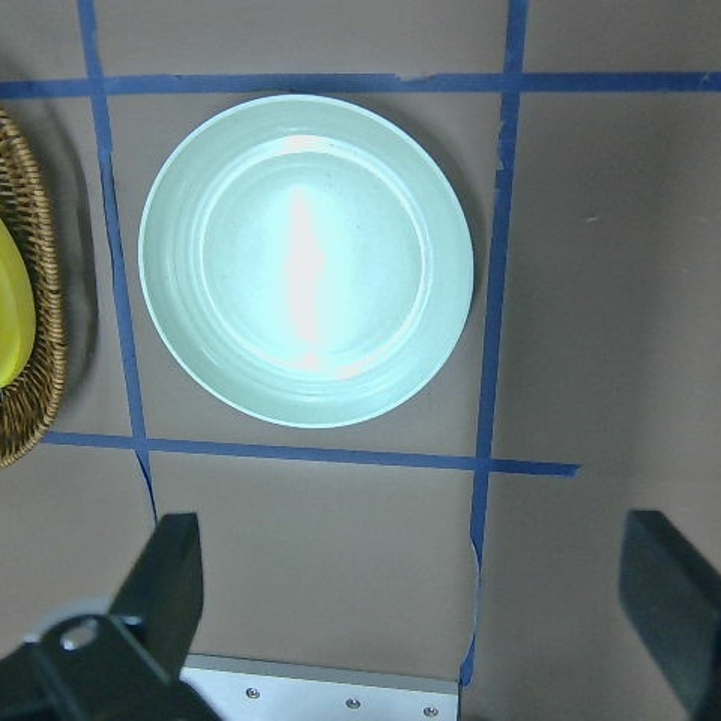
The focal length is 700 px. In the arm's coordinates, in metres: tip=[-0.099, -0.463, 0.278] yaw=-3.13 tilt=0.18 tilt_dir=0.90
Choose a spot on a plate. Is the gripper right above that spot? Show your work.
Plate: pixel (308, 256)
Where the gripper would land: (440, 269)
Offset right in the picture ≈ -0.078 m
Offset up in the picture ≈ 0.006 m
Picture right, in the arm's axes = (cos(yaw), sin(yaw)) = (cos(-3.13), sin(-3.13)) = (-1.000, -0.012)
Picture up, in the arm's axes = (-sin(yaw), cos(yaw)) = (0.012, -1.000)
Move = offset right × picture right + offset up × picture up = -0.078 × (-1.000, -0.012) + 0.006 × (0.012, -1.000) = (0.078, -0.005) m
Goal = tip + move = (-0.099, -0.463) + (0.078, -0.005) = (-0.021, -0.468) m
Distance to move = √(0.078² + (-0.005)²) = 0.078 m
Lined up (within 0.02 m)? 0.078 ≥ 0.02, so no
